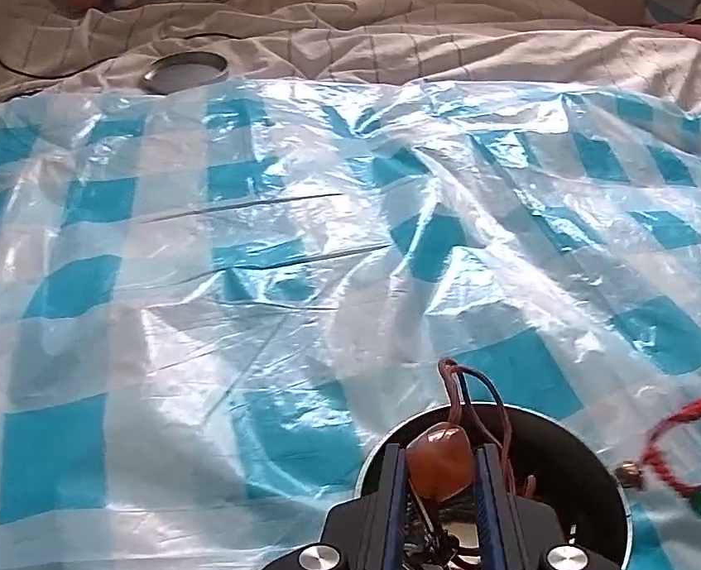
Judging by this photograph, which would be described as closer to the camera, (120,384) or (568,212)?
(120,384)

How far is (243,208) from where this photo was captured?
0.342 meters

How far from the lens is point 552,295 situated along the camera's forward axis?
0.287 metres

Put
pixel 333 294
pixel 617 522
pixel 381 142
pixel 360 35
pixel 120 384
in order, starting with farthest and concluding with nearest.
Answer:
pixel 360 35
pixel 381 142
pixel 333 294
pixel 120 384
pixel 617 522

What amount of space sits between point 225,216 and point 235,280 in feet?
0.229

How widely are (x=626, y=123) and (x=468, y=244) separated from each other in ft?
1.096

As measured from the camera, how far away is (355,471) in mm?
210

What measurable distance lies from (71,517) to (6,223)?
0.244m

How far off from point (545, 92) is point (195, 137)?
1.199ft

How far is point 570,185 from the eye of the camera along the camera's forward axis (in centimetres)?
39.9

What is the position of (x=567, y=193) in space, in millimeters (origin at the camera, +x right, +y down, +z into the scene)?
(174, -78, 386)

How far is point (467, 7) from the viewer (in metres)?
0.756

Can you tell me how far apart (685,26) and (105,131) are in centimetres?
115.0

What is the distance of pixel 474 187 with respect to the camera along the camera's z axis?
37.1 centimetres

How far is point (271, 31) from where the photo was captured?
2.017 feet

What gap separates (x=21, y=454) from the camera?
0.178 meters

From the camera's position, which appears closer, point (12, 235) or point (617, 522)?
point (617, 522)

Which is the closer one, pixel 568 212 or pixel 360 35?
pixel 568 212

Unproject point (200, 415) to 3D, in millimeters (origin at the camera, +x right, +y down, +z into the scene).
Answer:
(-67, 55, 211)

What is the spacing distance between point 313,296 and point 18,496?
184 mm

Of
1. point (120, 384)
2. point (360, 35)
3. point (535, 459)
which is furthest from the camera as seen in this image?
point (360, 35)

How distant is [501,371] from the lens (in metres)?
0.251

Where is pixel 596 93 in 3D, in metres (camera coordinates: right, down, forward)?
(0.272, -0.228, 0.509)
